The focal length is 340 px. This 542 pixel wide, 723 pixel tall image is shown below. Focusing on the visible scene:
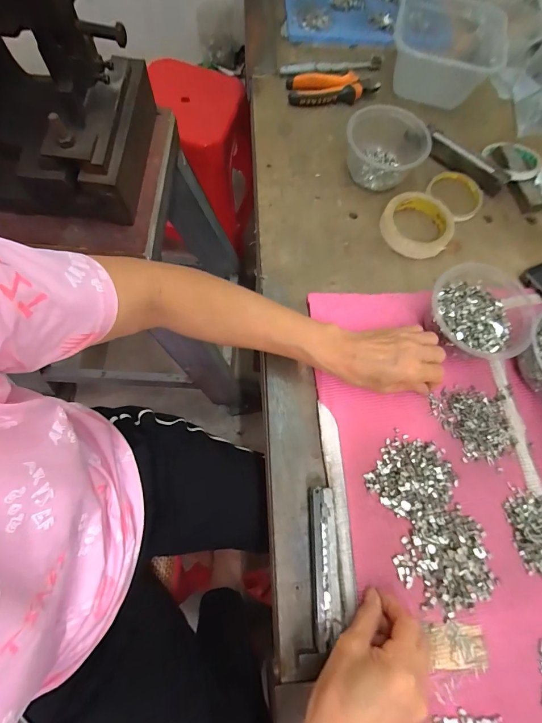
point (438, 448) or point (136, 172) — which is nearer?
point (438, 448)

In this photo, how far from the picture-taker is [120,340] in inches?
38.54

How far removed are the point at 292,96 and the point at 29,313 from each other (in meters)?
0.53

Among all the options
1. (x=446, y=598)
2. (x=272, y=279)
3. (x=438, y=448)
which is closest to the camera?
(x=446, y=598)

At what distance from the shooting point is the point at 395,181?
50.0cm

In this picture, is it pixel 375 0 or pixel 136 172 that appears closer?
pixel 136 172

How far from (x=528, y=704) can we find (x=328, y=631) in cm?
20.1

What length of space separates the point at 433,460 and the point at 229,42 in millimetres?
1555

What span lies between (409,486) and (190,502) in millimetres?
347

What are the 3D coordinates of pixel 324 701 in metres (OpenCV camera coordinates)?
(0.039, 0.249, 0.248)

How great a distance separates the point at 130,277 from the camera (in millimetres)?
322

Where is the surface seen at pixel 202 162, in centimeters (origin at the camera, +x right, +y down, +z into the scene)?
(-17.3, -50.2, 85.6)

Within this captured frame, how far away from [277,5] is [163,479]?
0.84 m

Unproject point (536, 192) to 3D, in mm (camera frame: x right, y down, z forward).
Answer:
(397, -252, 506)

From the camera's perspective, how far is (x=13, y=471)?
0.23m

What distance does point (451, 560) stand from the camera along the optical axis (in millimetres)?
334

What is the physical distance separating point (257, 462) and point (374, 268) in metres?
0.36

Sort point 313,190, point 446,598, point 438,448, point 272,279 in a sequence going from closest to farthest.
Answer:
point 446,598 < point 438,448 < point 272,279 < point 313,190

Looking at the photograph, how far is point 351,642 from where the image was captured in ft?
0.92

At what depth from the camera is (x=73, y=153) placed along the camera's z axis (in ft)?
1.38

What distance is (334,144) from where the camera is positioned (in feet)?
1.77

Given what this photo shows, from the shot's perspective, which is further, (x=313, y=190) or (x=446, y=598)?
(x=313, y=190)

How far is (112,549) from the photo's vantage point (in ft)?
1.23
